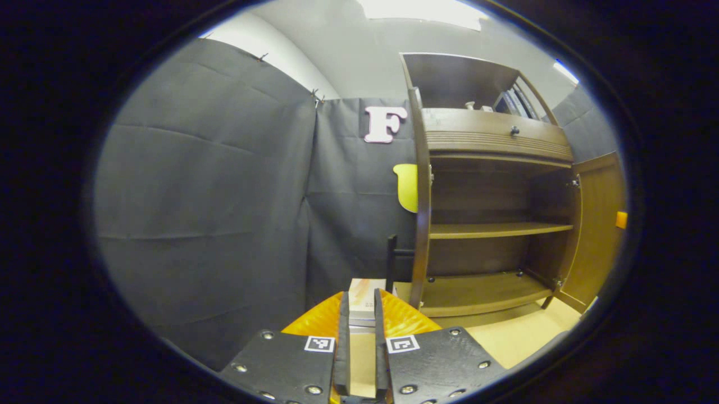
Tell me how far into the scene pixel (389, 134) sits, measured from the camera. [centimetres] Round it. Return JSON. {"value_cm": 52}
What depth would a depth sensor at the camera report for pixel (346, 224) in centimetres? Round it. Return JSON. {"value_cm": 56}
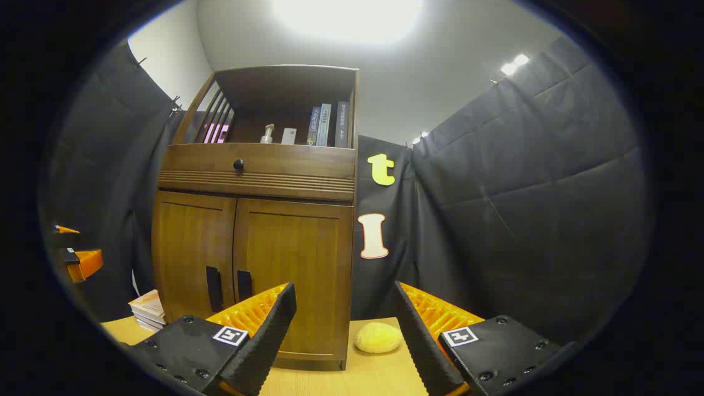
Tell me how far into the scene pixel (402, 243) sits, measured from the camera. [centimetres] Round it. Return JSON. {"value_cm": 121}
What depth would a depth sensor at the camera report for pixel (385, 157) in centimetres? Round it. Return JSON. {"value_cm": 132}
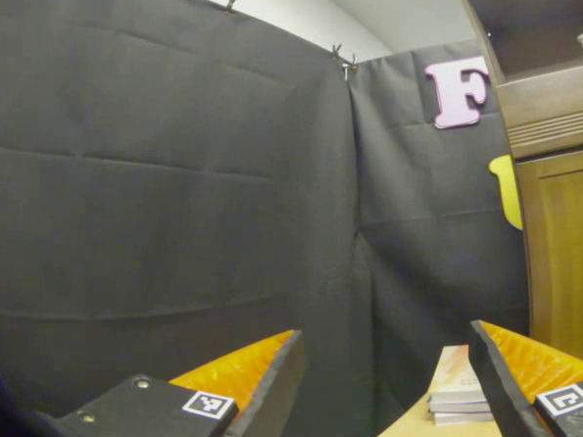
Tell me how far into the scene pixel (566, 206) sits, measured from the camera. [centimetres] Round it. Return JSON. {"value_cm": 27}
What depth would a depth sensor at the camera report for pixel (562, 148) in centimetres? Round it. Return JSON. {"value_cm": 27}
